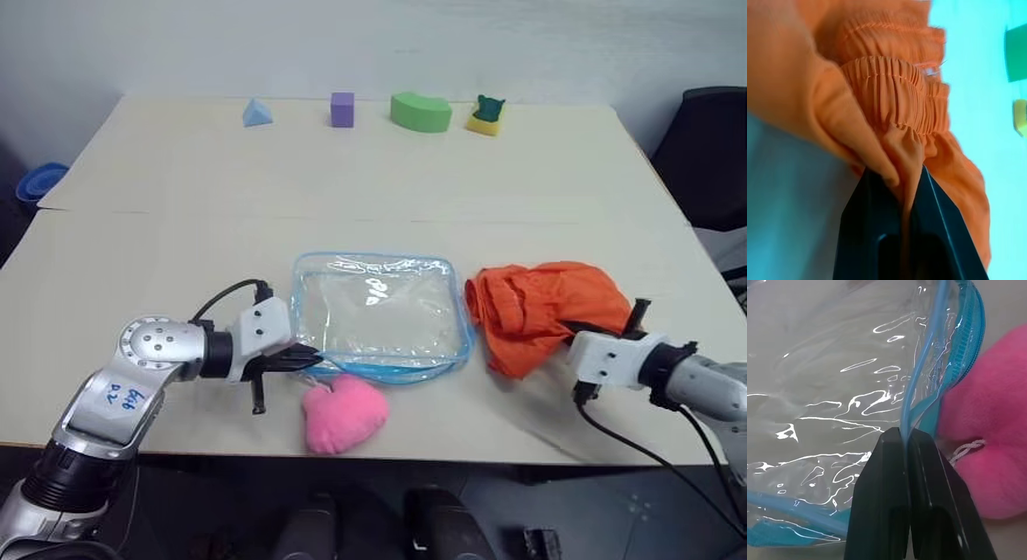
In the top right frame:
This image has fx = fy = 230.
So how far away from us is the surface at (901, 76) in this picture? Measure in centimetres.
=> 8.8 centimetres
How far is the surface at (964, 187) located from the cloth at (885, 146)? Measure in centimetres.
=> 6.5 centimetres
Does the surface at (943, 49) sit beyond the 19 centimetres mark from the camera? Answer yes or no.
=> no
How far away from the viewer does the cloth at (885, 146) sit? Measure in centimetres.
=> 7.0 centimetres
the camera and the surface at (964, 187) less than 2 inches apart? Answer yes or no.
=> no
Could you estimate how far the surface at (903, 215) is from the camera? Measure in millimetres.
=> 63 millimetres
